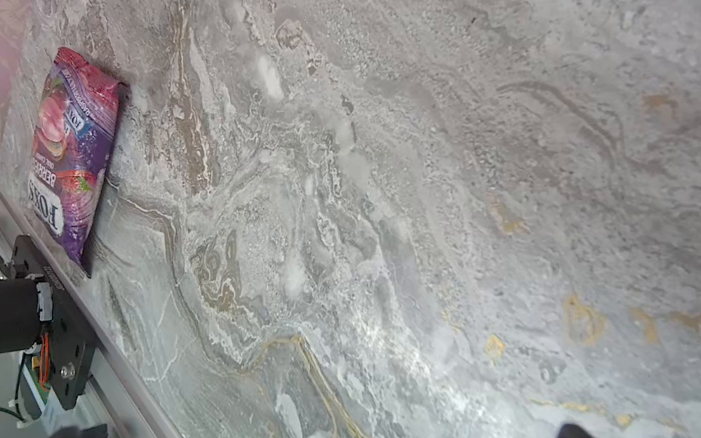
Measured from the camera, pixel (x=361, y=191) is 24 cm away.
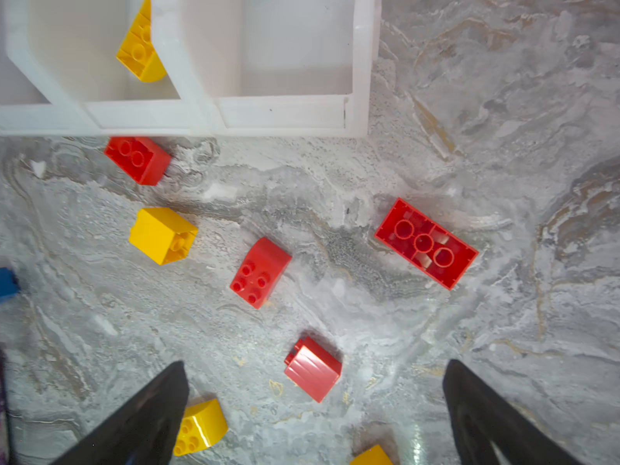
Measured from the camera, pixel (x=531, y=405) is 20 cm away.
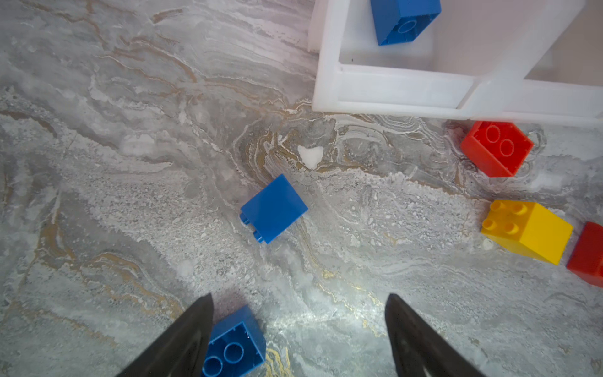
Measured from the camera, pixel (x=343, y=319) is 18 cm away.
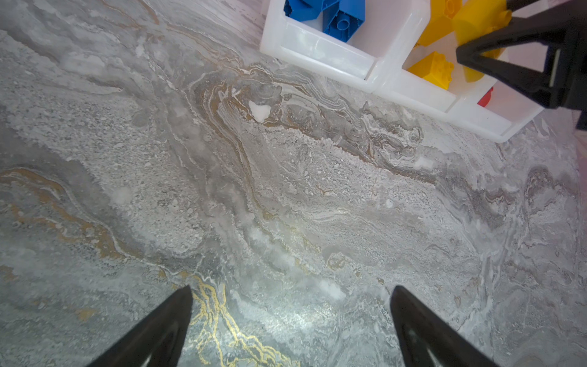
Measured from the camera, pixel (x=77, y=43) is 15 cm away.
